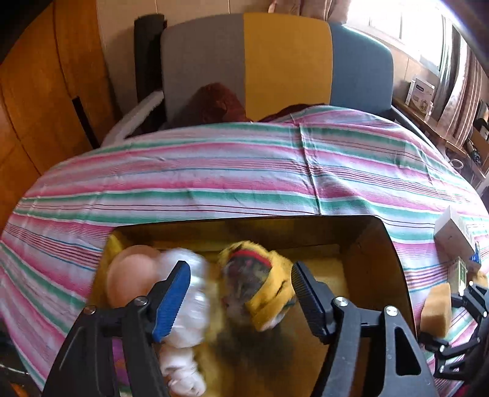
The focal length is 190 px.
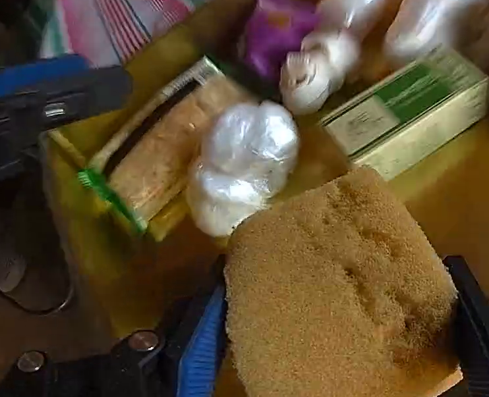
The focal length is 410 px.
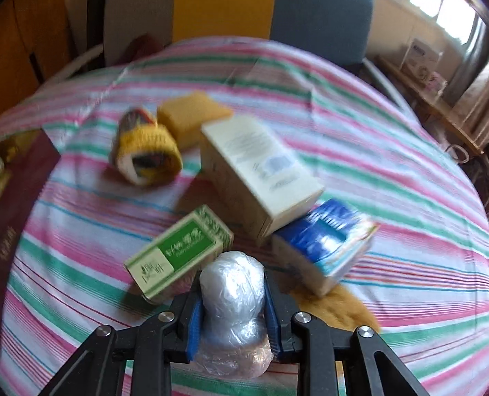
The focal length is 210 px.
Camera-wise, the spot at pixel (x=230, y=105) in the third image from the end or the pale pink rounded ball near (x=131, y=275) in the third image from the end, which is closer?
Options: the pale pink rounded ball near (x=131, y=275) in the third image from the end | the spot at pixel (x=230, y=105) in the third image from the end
the pale pink rounded ball near (x=131, y=275) in the third image from the end
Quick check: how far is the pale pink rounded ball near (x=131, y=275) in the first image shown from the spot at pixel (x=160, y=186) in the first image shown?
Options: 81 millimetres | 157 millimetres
157 millimetres
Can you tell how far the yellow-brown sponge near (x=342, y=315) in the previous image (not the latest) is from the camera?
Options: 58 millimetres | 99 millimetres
99 millimetres
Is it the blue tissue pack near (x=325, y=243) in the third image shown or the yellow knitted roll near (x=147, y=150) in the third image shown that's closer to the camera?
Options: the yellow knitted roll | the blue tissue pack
the blue tissue pack
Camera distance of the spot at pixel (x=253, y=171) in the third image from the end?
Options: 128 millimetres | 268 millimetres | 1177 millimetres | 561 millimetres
268 millimetres
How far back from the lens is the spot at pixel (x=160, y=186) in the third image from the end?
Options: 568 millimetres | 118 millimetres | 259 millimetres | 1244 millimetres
259 millimetres
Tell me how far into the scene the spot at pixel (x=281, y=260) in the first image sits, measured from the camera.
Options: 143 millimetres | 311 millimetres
143 millimetres
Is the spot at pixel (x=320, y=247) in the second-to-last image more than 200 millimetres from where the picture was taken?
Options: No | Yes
No
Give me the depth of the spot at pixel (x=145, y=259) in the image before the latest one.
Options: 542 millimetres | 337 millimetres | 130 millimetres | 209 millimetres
209 millimetres
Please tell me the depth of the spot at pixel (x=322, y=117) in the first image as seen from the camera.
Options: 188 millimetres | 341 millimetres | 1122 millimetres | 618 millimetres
341 millimetres
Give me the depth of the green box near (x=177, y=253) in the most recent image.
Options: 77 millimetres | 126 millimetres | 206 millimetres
126 millimetres
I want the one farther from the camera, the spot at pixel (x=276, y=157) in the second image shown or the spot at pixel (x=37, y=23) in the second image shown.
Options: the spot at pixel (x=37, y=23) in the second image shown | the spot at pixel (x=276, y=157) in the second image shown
the spot at pixel (x=37, y=23) in the second image shown
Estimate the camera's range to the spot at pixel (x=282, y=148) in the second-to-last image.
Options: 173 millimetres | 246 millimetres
173 millimetres
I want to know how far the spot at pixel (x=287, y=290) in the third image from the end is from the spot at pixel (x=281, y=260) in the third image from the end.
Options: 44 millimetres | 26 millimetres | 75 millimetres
26 millimetres
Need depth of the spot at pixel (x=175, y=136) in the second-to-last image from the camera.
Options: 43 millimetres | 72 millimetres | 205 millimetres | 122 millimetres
205 millimetres
